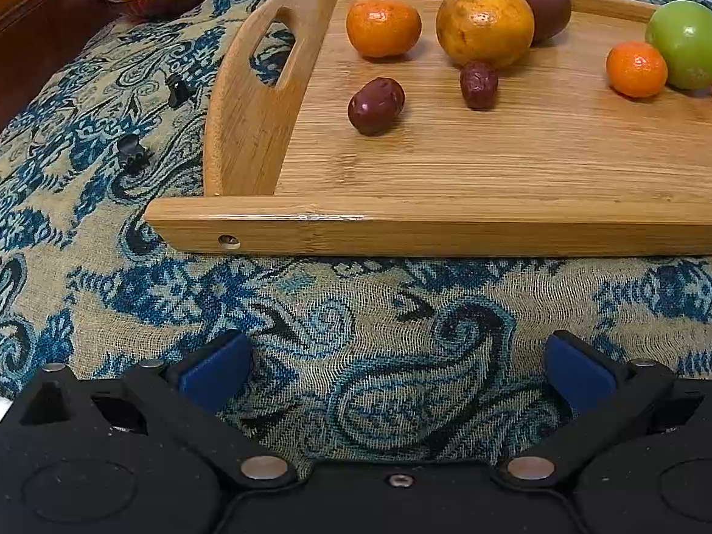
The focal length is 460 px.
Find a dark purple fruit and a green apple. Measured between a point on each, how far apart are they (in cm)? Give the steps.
Dark purple fruit: pixel (376, 105), depth ≈ 19.4 cm
Green apple: pixel (687, 33), depth ≈ 21.2 cm
Difference in the image plane ≈ 19.1 cm
Depth difference = 21.2 - 19.4 = 1.8 cm
Straight-line distance = sqrt(difference in the image plane^2 + depth difference^2) = sqrt(19.1^2 + 1.8^2) = 19.2 cm
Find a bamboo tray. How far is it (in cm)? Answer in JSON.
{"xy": [569, 168], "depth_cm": 19.1}
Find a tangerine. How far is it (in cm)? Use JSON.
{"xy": [383, 25], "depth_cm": 22.8}
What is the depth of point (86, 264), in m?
0.169
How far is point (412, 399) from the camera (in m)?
0.138
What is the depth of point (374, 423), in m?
0.133
